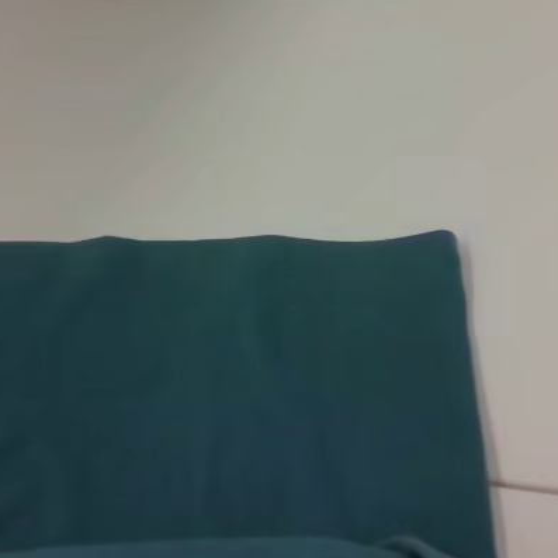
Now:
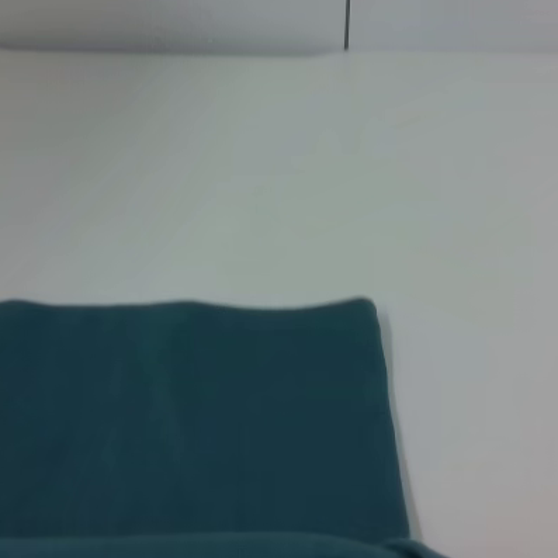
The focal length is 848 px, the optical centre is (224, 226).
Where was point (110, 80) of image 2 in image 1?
[188, 10]
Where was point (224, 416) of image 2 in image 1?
[307, 348]
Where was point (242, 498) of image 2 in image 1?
[326, 426]
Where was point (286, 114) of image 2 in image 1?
[366, 39]
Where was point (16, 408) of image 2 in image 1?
[113, 340]
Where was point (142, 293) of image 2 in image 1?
[226, 228]
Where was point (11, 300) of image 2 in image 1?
[104, 236]
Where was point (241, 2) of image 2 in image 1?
out of view
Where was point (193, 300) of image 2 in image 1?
[275, 234]
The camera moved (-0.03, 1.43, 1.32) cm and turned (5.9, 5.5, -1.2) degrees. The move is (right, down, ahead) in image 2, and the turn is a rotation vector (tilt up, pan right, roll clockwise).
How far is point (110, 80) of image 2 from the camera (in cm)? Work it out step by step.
Same point in image 1: (188, 10)
Lens distortion: small
Without the rotation = (188, 10) rotated by (-5.9, -5.5, 1.2) degrees = (111, 98)
Disparity in y = 98 - 80 = 18 px
Pixels from centre = 98 - 226 = -128 px
Depth = (focal length * move down - pixels from centre * move ahead) / disparity = (848 * 1.43 - (-128) * 1.32) / 18 = (1212.64 - (-168.96)) / 18 = 1381.6 / 18 = 76.8 cm
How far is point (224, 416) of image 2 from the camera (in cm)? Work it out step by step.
Same point in image 1: (307, 348)
Lens distortion: small
Without the rotation = (307, 348) rotated by (-5.9, -5.5, 1.2) degrees = (223, 439)
Disparity in y = 439 - 416 = 23 px
Pixels from centre = 439 - 226 = 213 px
Depth = (focal length * move down - pixels from centre * move ahead) / disparity = (848 * 1.43 - 213 * 1.32) / 23 = (1212.64 - 281.16) / 23 = 931.48 / 23 = 40.5 cm
